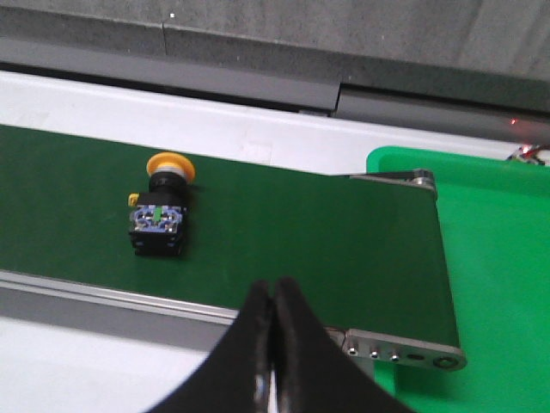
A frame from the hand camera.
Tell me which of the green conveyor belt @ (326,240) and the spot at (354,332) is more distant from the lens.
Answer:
The green conveyor belt @ (326,240).
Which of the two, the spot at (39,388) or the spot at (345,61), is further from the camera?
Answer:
The spot at (345,61).
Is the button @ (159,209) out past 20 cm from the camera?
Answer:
Yep.
